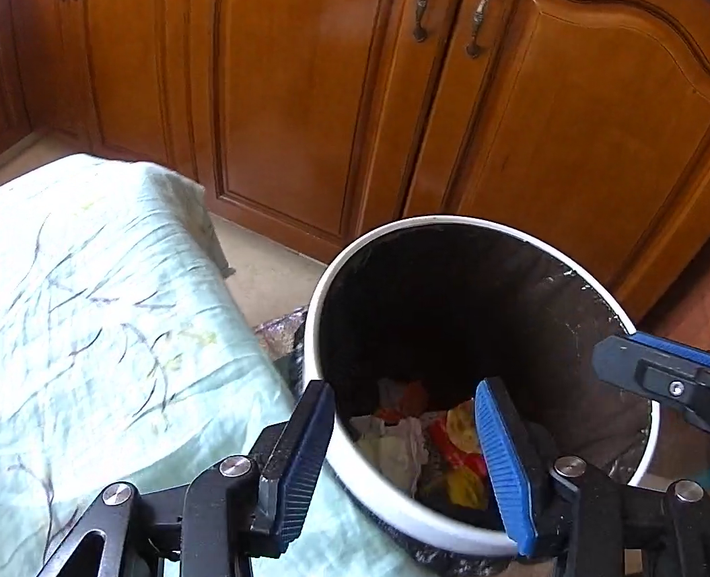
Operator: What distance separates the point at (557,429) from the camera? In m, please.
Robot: 0.269m
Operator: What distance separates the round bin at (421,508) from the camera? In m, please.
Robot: 0.138m
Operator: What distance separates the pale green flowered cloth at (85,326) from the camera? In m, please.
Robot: 0.206m
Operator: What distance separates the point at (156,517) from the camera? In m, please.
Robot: 0.068m
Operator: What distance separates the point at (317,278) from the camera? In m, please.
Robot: 0.852m
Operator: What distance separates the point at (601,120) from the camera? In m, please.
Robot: 0.425m
